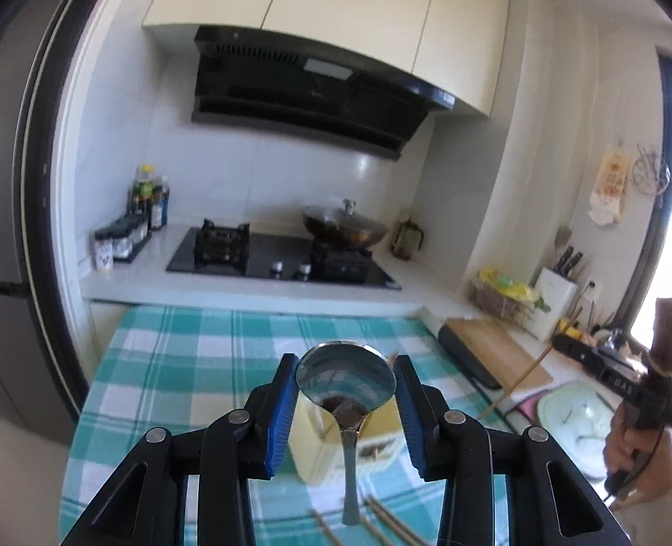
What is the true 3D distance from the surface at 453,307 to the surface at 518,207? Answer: ~511 millimeters
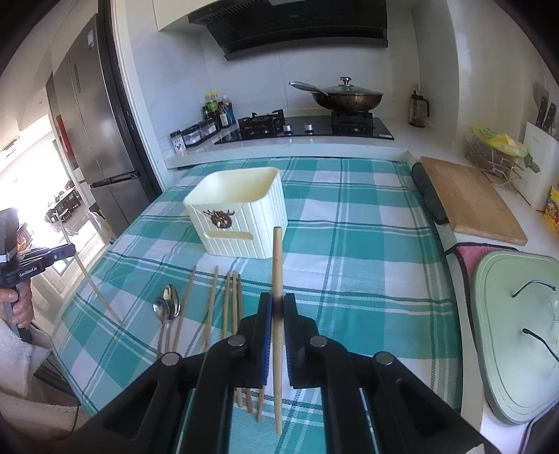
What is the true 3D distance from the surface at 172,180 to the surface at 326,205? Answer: ~817 millimeters
